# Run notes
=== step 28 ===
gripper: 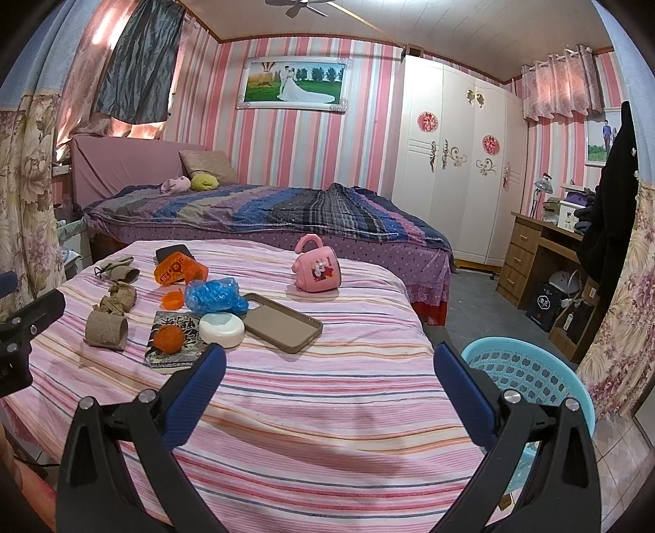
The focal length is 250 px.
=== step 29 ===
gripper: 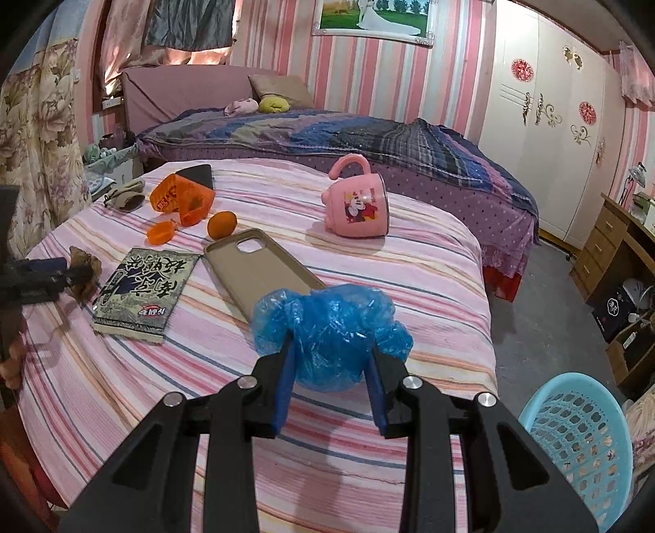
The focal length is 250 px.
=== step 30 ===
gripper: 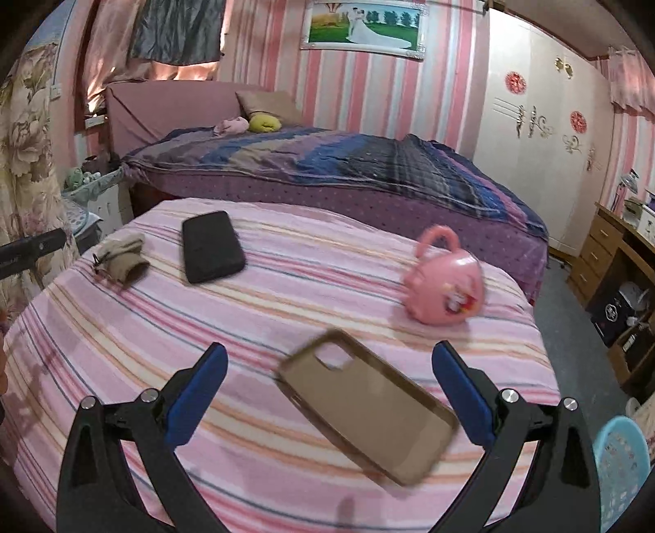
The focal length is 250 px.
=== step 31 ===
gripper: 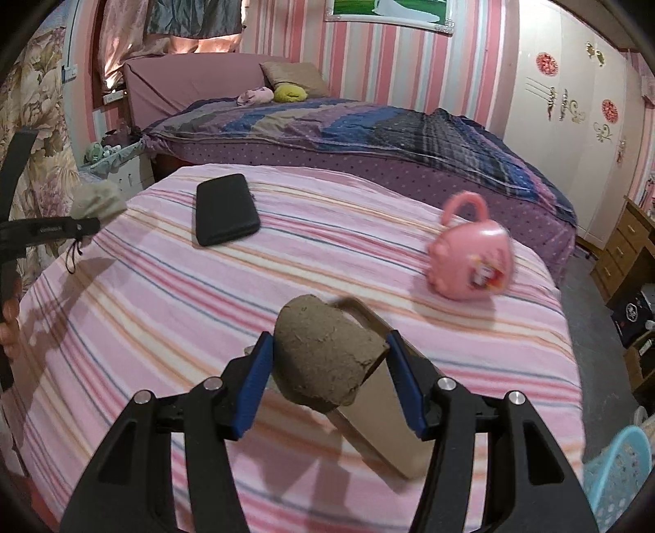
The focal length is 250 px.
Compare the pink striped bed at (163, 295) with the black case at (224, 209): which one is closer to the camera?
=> the pink striped bed
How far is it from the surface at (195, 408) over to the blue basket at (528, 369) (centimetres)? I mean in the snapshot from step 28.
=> 47.5 centimetres
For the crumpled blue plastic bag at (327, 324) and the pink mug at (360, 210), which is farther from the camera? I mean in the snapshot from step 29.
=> the pink mug
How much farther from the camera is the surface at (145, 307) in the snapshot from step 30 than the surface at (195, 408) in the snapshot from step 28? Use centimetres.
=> 15.4 centimetres
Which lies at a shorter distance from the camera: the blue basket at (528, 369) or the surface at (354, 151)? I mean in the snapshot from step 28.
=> the blue basket at (528, 369)
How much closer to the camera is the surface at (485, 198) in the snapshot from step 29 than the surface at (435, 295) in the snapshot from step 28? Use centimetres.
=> 33.6 centimetres
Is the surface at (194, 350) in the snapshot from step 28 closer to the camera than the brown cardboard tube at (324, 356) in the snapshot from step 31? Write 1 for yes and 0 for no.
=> 0
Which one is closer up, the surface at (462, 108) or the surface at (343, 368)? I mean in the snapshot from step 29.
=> the surface at (343, 368)
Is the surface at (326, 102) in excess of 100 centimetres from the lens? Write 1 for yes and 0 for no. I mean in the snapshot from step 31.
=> 1
